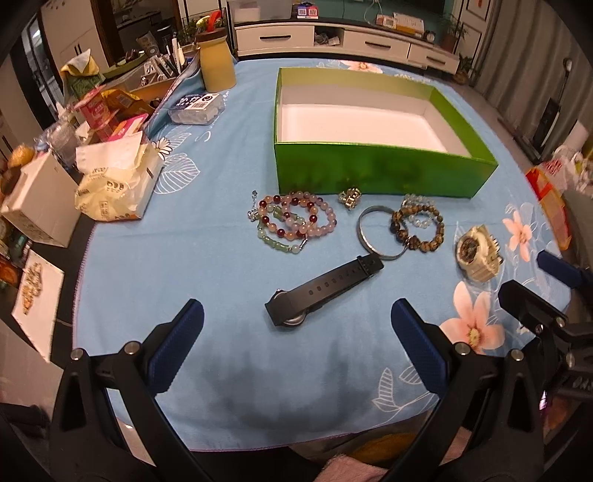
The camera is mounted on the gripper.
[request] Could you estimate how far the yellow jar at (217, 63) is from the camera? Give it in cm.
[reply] 33.2cm
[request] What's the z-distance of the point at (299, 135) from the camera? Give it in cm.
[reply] 30.0cm
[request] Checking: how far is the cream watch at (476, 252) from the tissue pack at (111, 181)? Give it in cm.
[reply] 42.0cm
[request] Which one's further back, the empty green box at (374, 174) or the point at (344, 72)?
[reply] The point at (344, 72)
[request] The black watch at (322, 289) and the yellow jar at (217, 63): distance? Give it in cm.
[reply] 44.6cm
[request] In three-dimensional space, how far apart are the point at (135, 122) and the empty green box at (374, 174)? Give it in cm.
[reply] 33.4cm
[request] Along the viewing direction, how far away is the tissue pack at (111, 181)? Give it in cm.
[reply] 20.4cm
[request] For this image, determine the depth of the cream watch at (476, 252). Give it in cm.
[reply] 17.9cm
